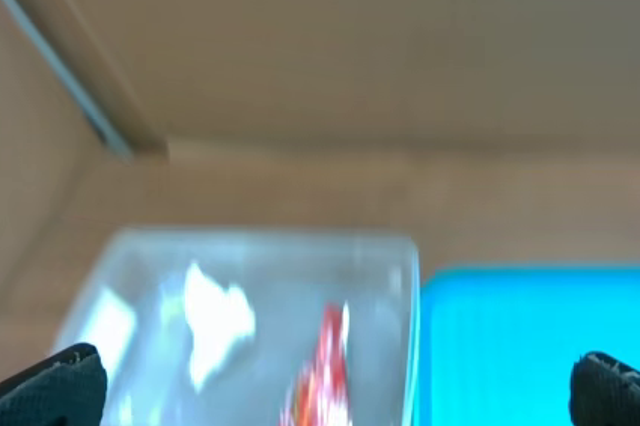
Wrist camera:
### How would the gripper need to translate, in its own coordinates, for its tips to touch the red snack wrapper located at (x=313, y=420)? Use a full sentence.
Getting the fingertips onto the red snack wrapper located at (x=313, y=420) requires moving 23mm to the left, 293mm down and 230mm forward.

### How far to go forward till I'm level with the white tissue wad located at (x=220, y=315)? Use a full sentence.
Projected onto the approach axis, the distance from the fingertips to the white tissue wad located at (x=220, y=315) comes to 317mm.

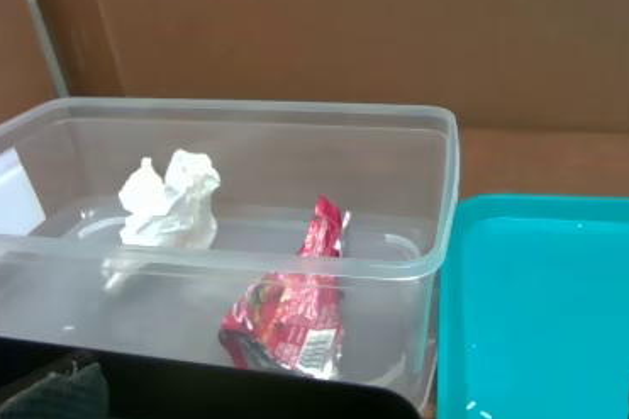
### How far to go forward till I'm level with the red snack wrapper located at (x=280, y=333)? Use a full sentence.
Projected onto the approach axis, the distance from the fingertips to the red snack wrapper located at (x=280, y=333) comes to 148mm.

